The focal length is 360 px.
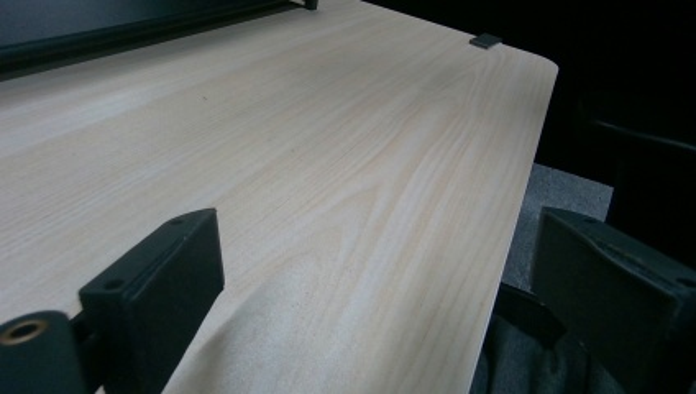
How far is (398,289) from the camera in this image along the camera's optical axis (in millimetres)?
109

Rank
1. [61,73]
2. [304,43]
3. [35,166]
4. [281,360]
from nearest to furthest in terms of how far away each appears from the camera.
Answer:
1. [281,360]
2. [35,166]
3. [61,73]
4. [304,43]

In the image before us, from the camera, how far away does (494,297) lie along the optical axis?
11.2 centimetres

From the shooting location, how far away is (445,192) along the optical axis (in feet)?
0.494

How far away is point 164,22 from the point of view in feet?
0.758

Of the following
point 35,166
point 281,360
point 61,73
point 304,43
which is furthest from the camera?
point 304,43

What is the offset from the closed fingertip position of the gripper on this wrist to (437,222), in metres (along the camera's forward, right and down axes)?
(0.022, 0.024, 0.002)

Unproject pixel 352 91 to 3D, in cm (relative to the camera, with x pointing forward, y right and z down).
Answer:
(21.6, 0.2, -6.5)

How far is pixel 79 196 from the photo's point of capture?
11.9 centimetres

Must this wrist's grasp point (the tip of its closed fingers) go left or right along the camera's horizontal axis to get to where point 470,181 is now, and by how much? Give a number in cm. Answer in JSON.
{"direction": "right", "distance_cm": 4.5}

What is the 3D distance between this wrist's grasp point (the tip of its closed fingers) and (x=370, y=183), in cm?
3.7

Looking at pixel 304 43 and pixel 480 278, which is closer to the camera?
pixel 480 278

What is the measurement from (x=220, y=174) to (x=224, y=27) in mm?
186

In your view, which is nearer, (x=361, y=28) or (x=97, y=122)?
(x=97, y=122)

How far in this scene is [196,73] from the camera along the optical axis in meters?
0.204

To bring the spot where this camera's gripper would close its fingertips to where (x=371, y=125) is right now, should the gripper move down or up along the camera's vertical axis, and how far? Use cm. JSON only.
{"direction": "up", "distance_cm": 4.5}

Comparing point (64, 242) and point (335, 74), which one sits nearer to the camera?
point (64, 242)

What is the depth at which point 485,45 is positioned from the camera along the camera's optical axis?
335 mm

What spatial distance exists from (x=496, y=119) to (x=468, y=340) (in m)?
0.158

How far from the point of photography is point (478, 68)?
0.288 m

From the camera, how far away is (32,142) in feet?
0.445

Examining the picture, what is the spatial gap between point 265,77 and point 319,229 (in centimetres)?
12.6

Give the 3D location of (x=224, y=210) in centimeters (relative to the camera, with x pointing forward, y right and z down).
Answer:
(12.4, -4.3, 0.5)

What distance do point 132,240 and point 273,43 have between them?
19.7cm

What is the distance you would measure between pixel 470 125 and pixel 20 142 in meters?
0.207

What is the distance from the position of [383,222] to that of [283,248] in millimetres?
38

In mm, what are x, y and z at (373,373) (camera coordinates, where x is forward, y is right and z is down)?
(88, 6, 44)
